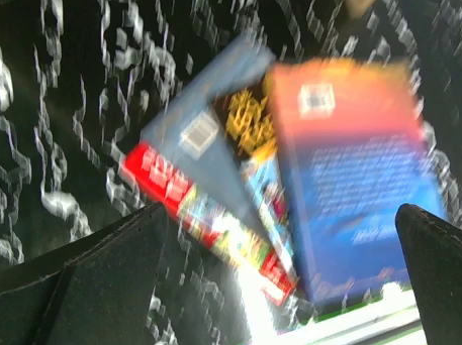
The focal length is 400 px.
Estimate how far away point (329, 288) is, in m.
0.324
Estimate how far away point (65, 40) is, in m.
0.372
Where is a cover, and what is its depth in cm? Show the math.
Pixel: (353, 160)
Edge pixels: (338, 61), (379, 286)
Size in the image = √((379 - 338)² + (286 - 61)²) = 229 px
Real size ≈ 20.7 cm
Depth = focal length · real size / size in the image = 400 · 20.7 / 229 = 36.2 cm
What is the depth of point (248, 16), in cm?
42.7
